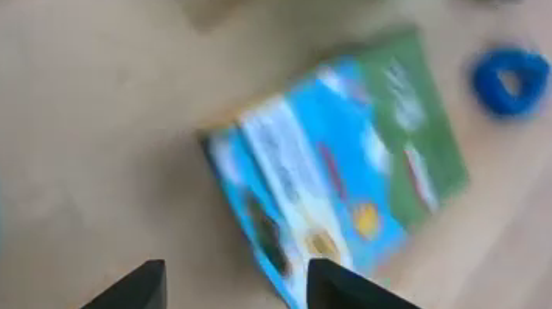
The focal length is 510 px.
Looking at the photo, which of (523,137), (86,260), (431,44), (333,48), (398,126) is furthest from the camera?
(523,137)

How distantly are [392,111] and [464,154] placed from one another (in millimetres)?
92

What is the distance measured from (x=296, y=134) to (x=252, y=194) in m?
0.027

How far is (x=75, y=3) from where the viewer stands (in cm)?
15.5

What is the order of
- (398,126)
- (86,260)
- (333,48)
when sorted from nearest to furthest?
1. (86,260)
2. (398,126)
3. (333,48)

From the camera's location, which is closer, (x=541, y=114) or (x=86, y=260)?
(x=86, y=260)

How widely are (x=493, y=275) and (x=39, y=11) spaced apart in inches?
10.10

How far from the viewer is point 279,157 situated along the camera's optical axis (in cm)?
16.7

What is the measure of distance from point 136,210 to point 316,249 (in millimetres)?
63

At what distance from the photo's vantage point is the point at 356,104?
189mm

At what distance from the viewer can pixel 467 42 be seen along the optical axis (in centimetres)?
28.3

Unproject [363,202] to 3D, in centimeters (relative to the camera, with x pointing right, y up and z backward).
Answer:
(3.1, -1.8, -18.9)

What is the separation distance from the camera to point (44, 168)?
14.5 cm

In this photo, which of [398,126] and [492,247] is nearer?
[398,126]

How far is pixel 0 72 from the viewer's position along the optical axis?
140 millimetres

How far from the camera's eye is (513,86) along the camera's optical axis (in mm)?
299

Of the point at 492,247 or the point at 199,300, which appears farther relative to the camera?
the point at 492,247

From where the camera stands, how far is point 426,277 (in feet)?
0.825

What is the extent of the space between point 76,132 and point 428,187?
13.7cm

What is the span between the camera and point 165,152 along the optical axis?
171mm

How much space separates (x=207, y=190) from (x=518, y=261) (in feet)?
0.670

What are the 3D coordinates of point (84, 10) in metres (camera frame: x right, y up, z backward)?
(-0.061, 0.047, -0.157)

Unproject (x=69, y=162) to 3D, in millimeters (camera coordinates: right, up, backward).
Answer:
(-65, -2, -150)
